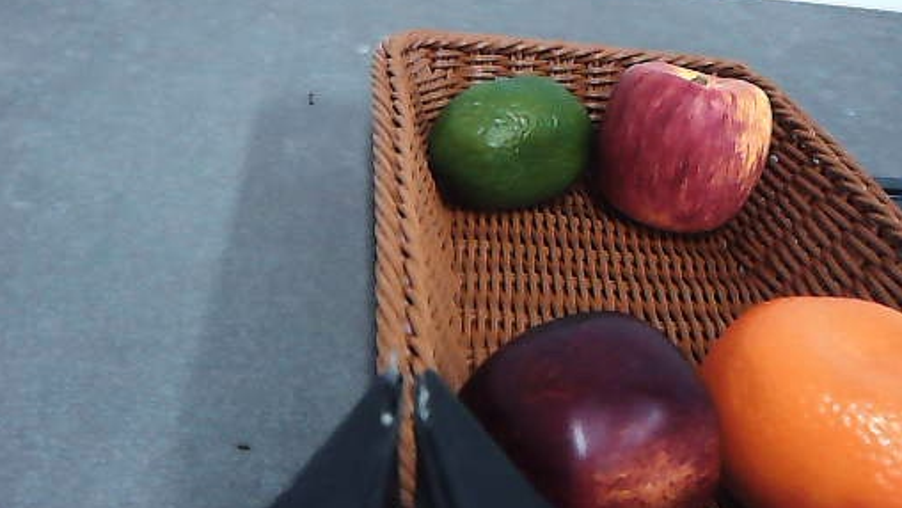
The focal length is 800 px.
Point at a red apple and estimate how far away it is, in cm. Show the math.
Location: (686, 134)
Endpoints: (599, 131), (762, 167)
Span in pixels = √((762 − 599)² + (167 − 131)²) = 167 px
Real span ≈ 6.8 cm
Distance from the camera = focal length × real span / span in pixels = 800 × 6.8 / 167 = 32.6 cm
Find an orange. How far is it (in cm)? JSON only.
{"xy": [837, 391], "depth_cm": 20.9}
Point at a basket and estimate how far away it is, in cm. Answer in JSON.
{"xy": [466, 279], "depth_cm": 32.1}
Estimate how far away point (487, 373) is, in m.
0.21
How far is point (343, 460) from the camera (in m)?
0.10
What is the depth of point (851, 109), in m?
0.55
